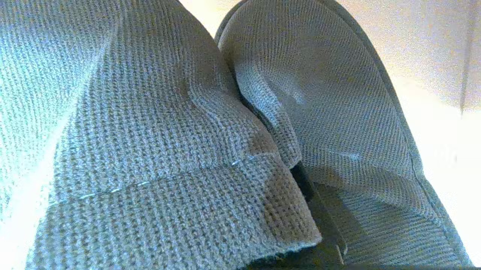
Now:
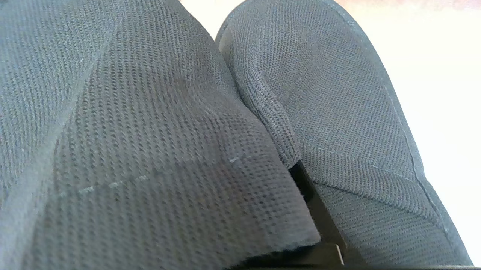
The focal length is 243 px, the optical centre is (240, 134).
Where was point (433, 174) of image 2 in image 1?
out of view
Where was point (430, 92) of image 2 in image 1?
out of view
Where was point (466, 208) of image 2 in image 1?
out of view
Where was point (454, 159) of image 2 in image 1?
out of view
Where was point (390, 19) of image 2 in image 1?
out of view
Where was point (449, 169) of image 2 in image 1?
out of view
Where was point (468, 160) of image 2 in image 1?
out of view
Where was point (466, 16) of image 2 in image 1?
out of view
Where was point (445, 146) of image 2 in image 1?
out of view
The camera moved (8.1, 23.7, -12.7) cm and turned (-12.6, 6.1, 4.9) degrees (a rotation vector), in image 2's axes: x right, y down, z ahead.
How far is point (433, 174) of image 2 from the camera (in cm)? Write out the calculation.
In image 1: out of view, so can't triangulate
Estimated depth ≈ 55.0 cm
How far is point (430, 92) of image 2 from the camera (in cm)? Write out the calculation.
In image 1: out of view, so can't triangulate
Estimated depth ≈ 51.5 cm
